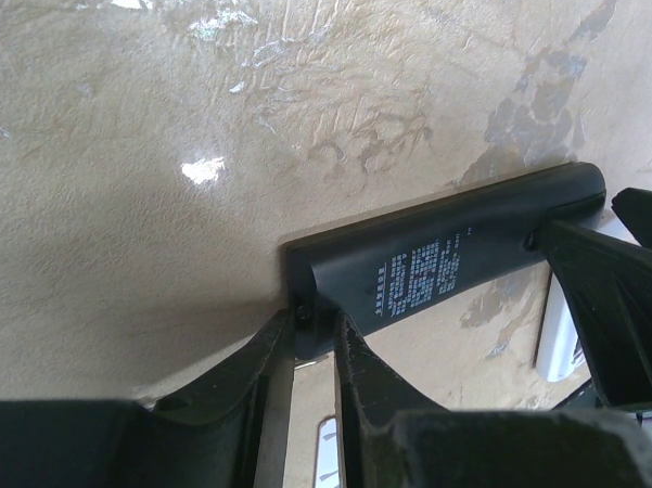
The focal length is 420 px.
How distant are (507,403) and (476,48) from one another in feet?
0.891

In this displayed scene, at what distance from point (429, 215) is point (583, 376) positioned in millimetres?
357

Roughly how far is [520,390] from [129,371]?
0.299m

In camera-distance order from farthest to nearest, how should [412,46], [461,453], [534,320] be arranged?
[534,320] > [412,46] > [461,453]

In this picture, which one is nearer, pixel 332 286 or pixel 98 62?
pixel 98 62

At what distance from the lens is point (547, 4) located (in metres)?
0.165

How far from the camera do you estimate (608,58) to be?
0.203 metres

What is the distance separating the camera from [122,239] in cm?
11.3

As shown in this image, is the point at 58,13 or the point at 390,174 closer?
the point at 58,13

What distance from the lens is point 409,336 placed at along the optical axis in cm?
20.6

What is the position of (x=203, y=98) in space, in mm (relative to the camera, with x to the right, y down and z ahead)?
(-31, -37, 109)

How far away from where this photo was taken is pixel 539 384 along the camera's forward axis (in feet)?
1.134

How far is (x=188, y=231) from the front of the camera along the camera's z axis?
122 millimetres

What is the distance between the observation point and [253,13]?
0.108m

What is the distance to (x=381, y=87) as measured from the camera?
0.138 meters

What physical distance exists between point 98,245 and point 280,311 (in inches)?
2.25

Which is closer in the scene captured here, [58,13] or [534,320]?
[58,13]

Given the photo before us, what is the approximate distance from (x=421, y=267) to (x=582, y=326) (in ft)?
0.251

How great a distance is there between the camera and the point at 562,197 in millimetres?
199

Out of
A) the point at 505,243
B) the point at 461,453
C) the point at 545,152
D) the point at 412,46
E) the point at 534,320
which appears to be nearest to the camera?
the point at 461,453

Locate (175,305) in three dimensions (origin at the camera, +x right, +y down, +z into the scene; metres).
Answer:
(-0.046, 0.019, 0.129)

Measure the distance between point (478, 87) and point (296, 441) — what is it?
0.170 metres

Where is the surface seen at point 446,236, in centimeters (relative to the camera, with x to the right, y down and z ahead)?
(4.7, -0.3, 16.4)
